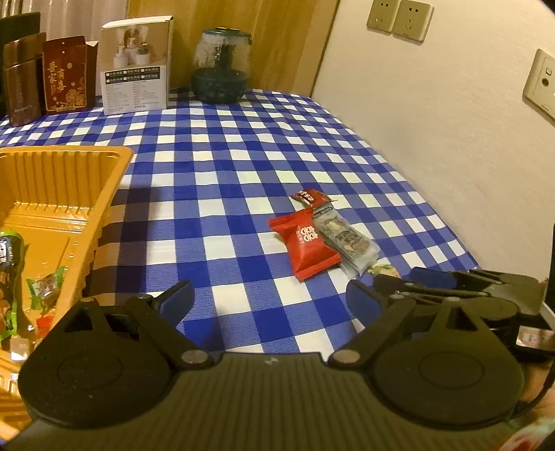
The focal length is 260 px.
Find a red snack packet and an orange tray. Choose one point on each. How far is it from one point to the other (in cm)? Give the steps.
Red snack packet: at (311, 256), depth ≈ 23.1 cm
Orange tray: at (56, 191), depth ≈ 22.0 cm
Offset across the image ≈ 28.8 cm
Depth offset = 23.1 - 22.0 = 1.1 cm
Total distance = √(offset across the image² + depth offset²) = √(28.8² + 1.1²) = 28.8 cm
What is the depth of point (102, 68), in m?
0.34
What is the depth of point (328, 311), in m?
0.21
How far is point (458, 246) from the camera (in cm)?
31.8
